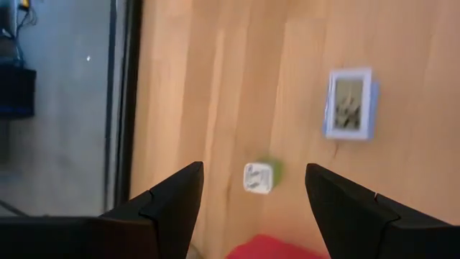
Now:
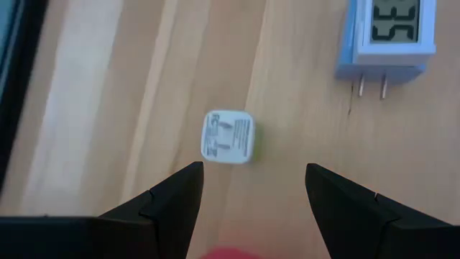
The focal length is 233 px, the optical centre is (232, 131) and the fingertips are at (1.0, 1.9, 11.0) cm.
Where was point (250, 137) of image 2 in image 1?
[270, 178]
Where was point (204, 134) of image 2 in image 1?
[244, 176]
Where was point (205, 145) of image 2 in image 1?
[245, 182]
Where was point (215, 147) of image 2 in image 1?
[251, 183]
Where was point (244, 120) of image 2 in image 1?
[266, 169]
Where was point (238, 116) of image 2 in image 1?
[263, 167]
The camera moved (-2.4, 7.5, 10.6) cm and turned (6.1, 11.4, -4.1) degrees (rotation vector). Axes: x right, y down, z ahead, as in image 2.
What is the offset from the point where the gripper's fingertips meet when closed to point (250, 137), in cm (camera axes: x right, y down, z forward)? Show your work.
In image 1: (270, 178)
Lens distortion: small
Without the rotation = (270, 178) rotated by (-6.1, -11.4, 4.1) degrees = (219, 205)
Shift in y = 205 − 137 = 68 px
Pixels from centre = 205 − 131 = 74 px
Depth = (focal length × move down − pixels from centre × move ahead) / shift = (233 × 7.5 − 74 × 10.6) / 68 = (1747.5 − 784.4) / 68 = 963.1 / 68 = 14.2 cm
Right of the camera = (x − centre x) × depth / focal length = (250 − 232) × 14.2 / 233 = 1.1 cm
Down from the camera = (y − centre y) × depth / focal length = (137 − 131) × 14.2 / 233 = 0.4 cm
From the fingertips = (right, down, depth) − fingertips = (1.1, 0.4, 14.2) − (1.0, 1.9, 11.0) = (0.1, -1.5, 3.2) cm
If I closed now, would that point be between the fingertips? no
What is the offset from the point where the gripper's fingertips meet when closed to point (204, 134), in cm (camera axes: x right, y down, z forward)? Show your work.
In image 1: (244, 176)
Lens distortion: small
Without the rotation = (244, 176) rotated by (-6.1, -11.4, 4.1) degrees = (193, 202)
Shift in y = 202 − 134 = 68 px
Pixels from centre = 202 − 131 = 71 px
Depth = (focal length × move down − pixels from centre × move ahead) / shift = (233 × 7.5 − 71 × 10.6) / 68 = (1747.5 − 752.6) / 68 = 994.9 / 68 = 14.6 cm
Right of the camera = (x − centre x) × depth / focal length = (204 − 232) × 14.6 / 233 = -1.8 cm
Down from the camera = (y − centre y) × depth / focal length = (134 − 131) × 14.6 / 233 = 0.2 cm
From the fingertips = (right, down, depth) − fingertips = (-1.8, 0.2, 14.6) − (1.0, 1.9, 11.0) = (-2.8, -1.7, 3.6) cm
If I closed now, would that point be between the fingertips? no
